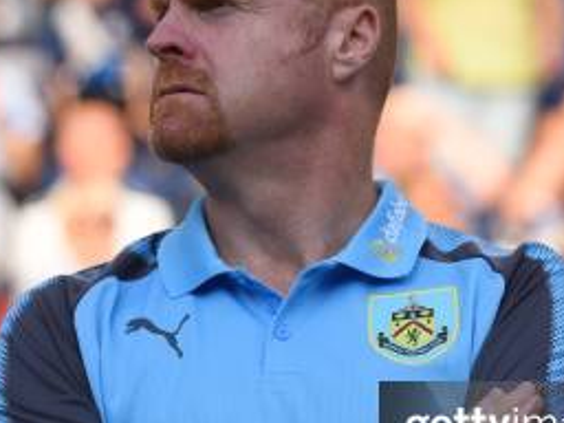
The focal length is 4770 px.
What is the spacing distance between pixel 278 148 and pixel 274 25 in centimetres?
19

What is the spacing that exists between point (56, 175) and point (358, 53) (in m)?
11.8

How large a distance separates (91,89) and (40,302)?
12.2 meters

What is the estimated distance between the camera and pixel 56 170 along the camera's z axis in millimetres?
19033

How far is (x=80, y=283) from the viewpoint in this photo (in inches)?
280

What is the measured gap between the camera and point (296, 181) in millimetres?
7076

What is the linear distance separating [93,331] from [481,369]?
59cm

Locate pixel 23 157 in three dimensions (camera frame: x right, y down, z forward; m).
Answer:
(-1.04, -0.22, 19.13)

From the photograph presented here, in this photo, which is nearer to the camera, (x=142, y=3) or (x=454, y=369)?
(x=454, y=369)

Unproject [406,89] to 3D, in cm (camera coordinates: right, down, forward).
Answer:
(52, -51, 1995)

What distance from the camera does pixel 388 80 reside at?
7.47 meters

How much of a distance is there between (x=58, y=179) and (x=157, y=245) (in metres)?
11.6

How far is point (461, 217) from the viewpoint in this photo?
19163 millimetres

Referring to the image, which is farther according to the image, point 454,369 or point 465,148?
point 465,148

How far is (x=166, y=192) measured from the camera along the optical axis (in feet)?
60.8

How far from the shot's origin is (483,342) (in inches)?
267

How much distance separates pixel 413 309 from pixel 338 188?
1.28 feet

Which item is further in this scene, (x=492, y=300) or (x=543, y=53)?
(x=543, y=53)

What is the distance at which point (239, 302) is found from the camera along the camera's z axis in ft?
22.6

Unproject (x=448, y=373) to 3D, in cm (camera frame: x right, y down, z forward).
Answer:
(23, 23, 672)

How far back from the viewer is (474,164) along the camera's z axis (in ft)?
64.7
